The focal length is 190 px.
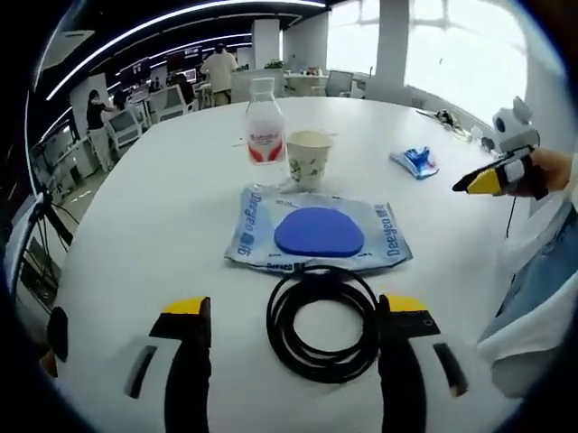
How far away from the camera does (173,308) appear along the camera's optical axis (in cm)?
7.7

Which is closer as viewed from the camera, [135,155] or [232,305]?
[232,305]

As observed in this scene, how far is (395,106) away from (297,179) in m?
1.198

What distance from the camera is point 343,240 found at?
8.84 inches

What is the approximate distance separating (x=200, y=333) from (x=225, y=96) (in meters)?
2.993

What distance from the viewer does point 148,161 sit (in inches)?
16.46

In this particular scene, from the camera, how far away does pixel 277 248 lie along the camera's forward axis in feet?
0.727

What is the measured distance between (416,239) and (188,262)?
318 mm

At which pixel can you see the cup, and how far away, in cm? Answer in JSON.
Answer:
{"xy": [308, 159], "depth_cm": 26.7}

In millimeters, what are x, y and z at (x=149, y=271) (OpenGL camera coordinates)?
(-194, -77, -191)

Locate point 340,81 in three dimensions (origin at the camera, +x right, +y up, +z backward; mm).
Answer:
(738, 2132, -2457)

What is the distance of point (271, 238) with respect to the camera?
229 millimetres

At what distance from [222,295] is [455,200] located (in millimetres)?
469

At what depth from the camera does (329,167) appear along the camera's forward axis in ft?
1.204

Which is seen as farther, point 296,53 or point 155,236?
point 296,53

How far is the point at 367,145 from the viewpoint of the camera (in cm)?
45.9

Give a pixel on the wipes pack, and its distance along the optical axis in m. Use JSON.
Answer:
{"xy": [318, 236], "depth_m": 0.228}

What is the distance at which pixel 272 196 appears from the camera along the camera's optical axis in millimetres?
270

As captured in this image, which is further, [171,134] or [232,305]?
[171,134]
